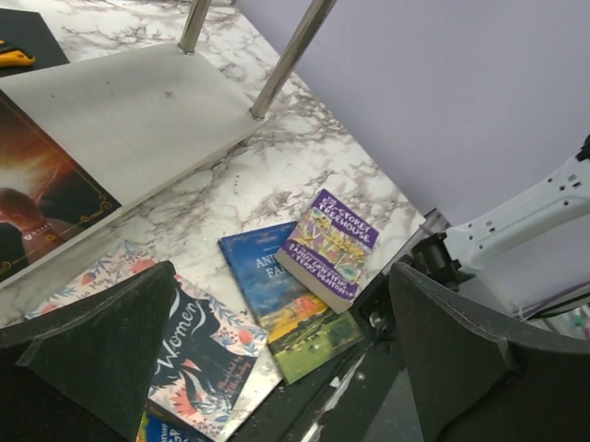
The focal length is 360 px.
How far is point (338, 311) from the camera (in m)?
0.527
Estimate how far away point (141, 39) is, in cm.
65.3
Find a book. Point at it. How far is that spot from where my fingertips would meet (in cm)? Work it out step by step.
Where the fingertips would meet: at (281, 271), depth: about 14.9 cm
Book: at (308, 333), depth: about 48.9 cm
Forward = object depth - fingertip depth = 48.9 - 14.9 = 34.0 cm
Right of the fingertips: about 2.1 cm
Down from the fingertips: about 12.8 cm
Distance = sqrt(forward^2 + right^2 + down^2) = sqrt(34.0^2 + 2.1^2 + 12.8^2) = 36.4 cm
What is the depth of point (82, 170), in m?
0.365
